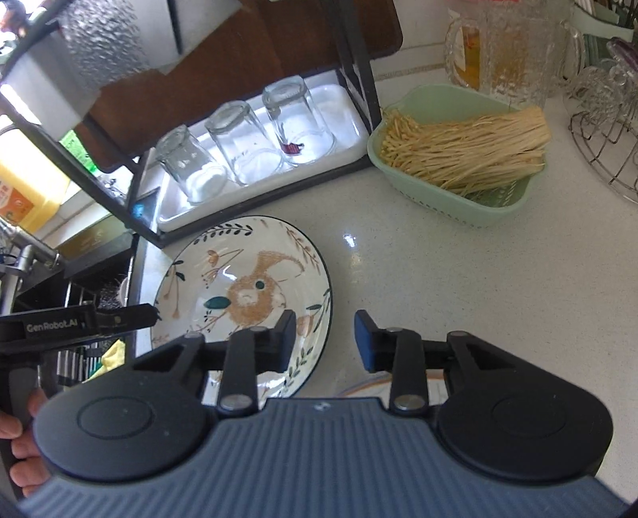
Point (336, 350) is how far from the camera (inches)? 8.7
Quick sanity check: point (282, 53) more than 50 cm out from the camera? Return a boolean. False
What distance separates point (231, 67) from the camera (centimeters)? 25.5
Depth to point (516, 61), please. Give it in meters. 0.192
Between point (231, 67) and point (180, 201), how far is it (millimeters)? 185
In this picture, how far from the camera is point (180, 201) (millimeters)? 353
